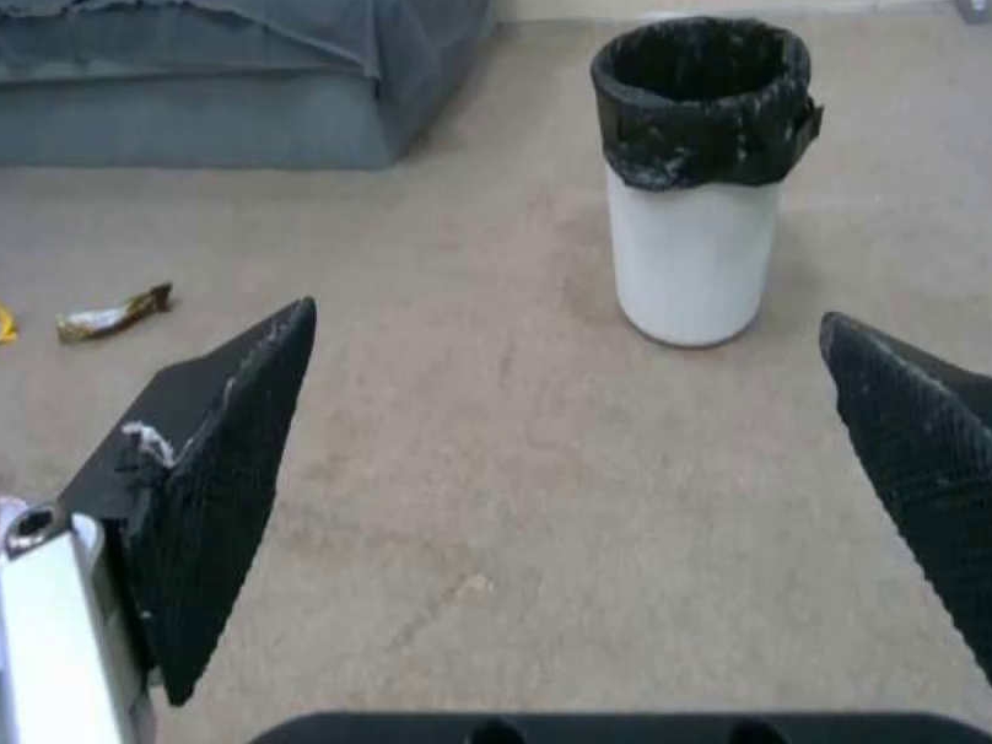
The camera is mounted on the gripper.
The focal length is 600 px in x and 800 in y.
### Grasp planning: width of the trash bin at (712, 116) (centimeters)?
20.6 centimeters

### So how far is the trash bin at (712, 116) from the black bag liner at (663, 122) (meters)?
0.050 meters

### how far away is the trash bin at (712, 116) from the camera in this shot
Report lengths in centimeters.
61.3 centimeters

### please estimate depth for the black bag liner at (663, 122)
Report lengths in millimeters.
638 millimeters

